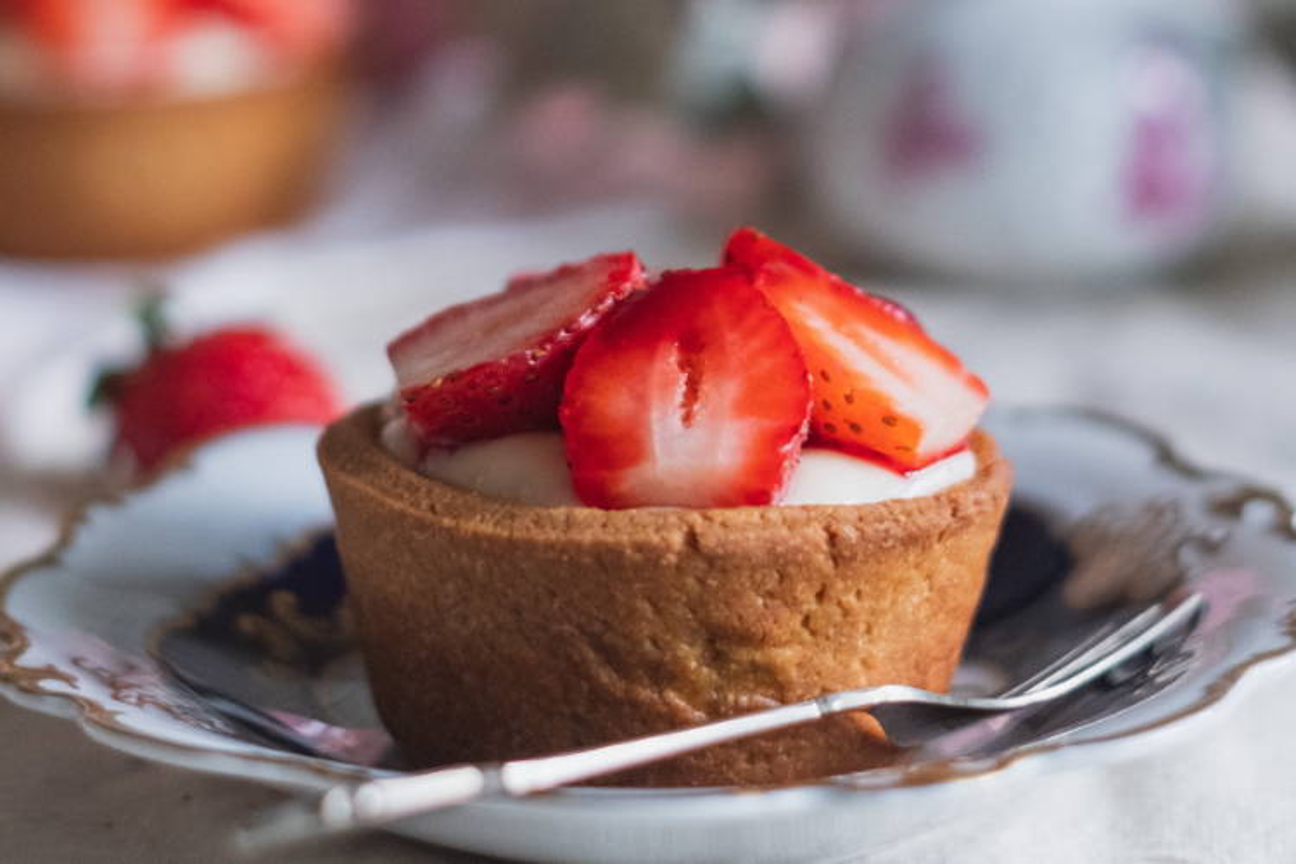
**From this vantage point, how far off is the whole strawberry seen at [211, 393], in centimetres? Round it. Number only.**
35

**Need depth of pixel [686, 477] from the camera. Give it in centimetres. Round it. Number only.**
23

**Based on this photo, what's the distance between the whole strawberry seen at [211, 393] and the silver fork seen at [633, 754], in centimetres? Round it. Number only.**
16

